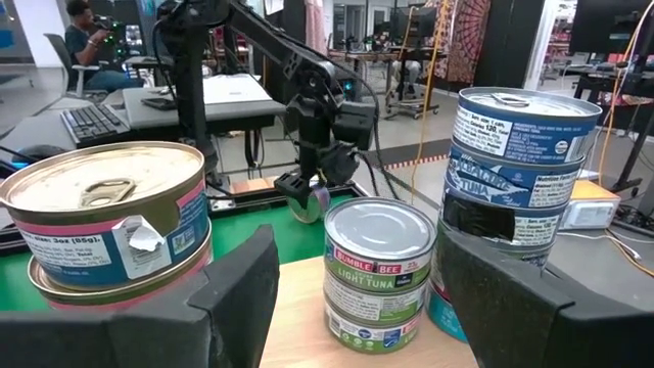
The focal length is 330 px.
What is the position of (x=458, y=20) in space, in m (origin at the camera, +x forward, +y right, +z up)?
(5.478, 2.125, 2.697)

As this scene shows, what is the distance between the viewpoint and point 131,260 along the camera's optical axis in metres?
0.14

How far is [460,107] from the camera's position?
22.4 cm

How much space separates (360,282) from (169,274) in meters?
0.12

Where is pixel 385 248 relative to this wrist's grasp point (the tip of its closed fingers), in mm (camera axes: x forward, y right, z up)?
(119, 27, -27)

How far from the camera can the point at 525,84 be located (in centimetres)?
510.0

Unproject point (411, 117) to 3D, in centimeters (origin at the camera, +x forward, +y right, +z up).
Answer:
(492.2, 119.9, 98.1)

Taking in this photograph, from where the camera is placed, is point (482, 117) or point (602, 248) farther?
point (602, 248)

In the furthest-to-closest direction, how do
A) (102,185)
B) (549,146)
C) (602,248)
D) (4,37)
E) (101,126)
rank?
(4,37) → (602,248) → (101,126) → (549,146) → (102,185)

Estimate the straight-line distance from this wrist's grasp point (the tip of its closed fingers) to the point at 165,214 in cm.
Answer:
9.3

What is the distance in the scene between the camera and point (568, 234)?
2271 mm

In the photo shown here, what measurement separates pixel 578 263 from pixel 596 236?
43.4cm

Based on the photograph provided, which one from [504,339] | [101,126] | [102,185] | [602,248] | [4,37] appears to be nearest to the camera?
[504,339]

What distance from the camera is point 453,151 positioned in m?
0.24

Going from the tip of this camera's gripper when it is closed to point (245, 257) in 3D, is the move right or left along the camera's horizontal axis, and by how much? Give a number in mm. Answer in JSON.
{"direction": "left", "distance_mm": 32}

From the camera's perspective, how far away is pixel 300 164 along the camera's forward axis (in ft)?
2.00

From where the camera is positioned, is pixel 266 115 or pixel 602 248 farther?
pixel 602 248

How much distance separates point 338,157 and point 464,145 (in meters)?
0.38

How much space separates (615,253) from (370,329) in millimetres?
2618

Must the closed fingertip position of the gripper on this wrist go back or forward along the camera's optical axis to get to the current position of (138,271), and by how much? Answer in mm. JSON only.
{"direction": "forward", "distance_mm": 40}

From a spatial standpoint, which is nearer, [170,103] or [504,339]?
[504,339]

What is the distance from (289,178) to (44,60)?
6651mm

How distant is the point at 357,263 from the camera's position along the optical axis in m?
0.23

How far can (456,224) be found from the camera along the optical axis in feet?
0.79

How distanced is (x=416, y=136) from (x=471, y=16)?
108.23 inches

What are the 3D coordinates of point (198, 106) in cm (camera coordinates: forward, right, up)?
(62.1, -24.8, 14.3)

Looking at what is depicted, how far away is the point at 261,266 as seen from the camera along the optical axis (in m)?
0.09
